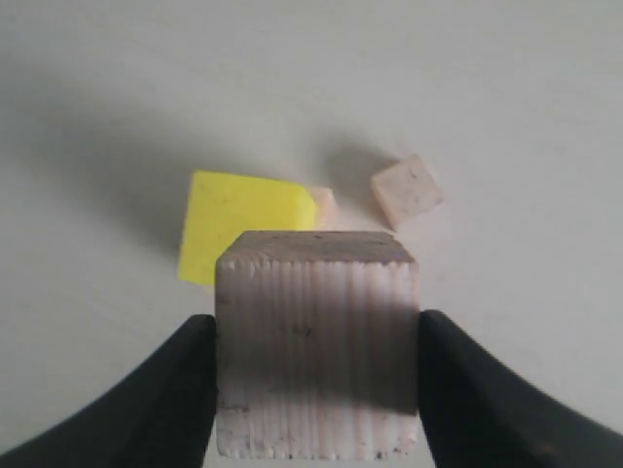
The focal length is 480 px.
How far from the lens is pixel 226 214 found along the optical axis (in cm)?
25.2

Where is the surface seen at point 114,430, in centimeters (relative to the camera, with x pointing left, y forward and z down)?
(2.9, 7.2, 3.2)

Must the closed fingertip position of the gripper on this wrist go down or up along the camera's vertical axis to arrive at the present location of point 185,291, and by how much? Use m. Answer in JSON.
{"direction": "down", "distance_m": 0.029}

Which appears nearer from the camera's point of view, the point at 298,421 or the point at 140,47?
the point at 298,421

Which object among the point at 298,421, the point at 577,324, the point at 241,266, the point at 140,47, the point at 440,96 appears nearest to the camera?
the point at 298,421

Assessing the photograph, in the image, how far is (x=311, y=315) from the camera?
0.107 metres

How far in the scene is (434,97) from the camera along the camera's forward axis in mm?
391

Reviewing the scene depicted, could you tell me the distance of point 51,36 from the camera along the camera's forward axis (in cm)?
44.7

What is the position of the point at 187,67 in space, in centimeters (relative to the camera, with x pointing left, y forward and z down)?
(10.8, 42.4, -12.9)

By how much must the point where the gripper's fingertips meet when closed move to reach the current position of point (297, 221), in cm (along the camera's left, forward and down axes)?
(0.8, 12.9, -3.0)

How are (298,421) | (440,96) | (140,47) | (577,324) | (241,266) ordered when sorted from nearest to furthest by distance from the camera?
(298,421) < (241,266) < (577,324) < (440,96) < (140,47)

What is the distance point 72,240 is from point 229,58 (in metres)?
0.208

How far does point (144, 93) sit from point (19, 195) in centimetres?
14.3

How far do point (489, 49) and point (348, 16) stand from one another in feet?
0.389

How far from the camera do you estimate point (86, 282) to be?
16.14 inches

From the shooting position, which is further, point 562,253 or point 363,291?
point 562,253

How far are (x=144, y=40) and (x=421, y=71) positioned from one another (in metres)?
0.246

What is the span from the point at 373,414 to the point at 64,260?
406 millimetres

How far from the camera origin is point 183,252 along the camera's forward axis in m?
0.251

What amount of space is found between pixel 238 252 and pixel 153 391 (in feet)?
0.123

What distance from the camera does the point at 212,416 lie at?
11.0 centimetres

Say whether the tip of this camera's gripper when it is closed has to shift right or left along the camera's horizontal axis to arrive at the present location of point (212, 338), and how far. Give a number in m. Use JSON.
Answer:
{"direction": "left", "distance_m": 0.024}

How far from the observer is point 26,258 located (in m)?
0.420

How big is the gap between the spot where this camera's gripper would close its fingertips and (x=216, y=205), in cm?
14.8

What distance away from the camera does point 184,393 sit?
0.093 metres

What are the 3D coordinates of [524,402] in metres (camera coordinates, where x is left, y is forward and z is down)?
(-0.035, 0.078, 0.030)
